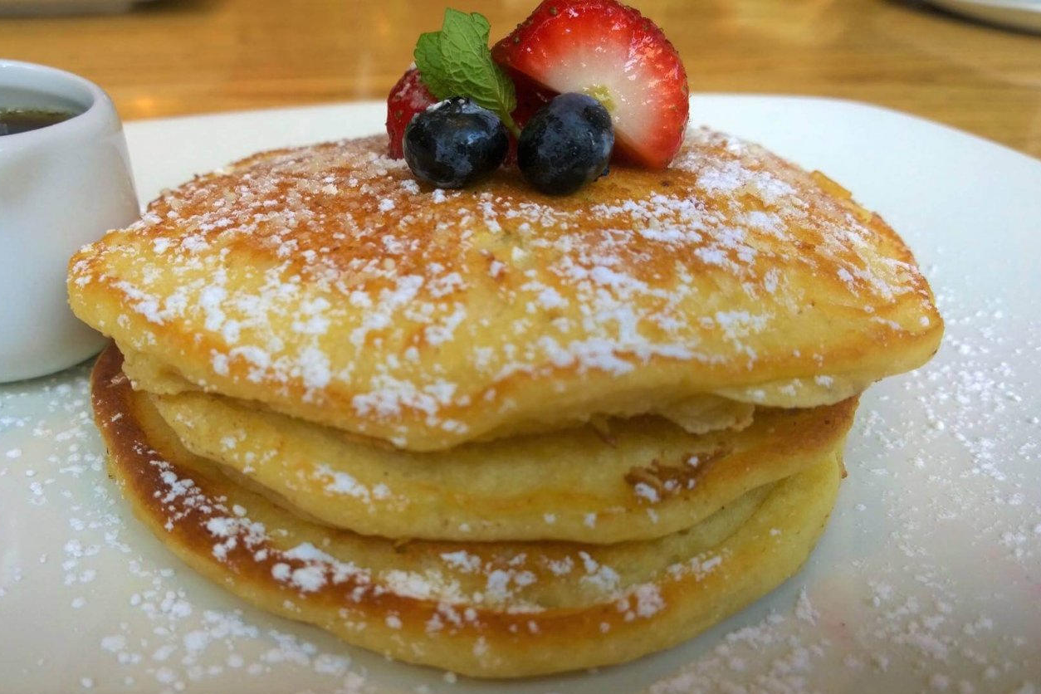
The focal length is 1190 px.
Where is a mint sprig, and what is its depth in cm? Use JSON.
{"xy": [466, 65], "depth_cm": 19.4}
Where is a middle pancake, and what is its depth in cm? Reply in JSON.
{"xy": [510, 471], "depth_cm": 16.8}
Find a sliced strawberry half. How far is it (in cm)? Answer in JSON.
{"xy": [405, 109], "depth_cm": 20.8}
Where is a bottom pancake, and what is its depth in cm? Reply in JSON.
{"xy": [458, 579], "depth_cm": 17.1}
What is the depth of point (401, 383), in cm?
15.9
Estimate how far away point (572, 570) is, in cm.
17.1
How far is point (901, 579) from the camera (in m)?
0.182
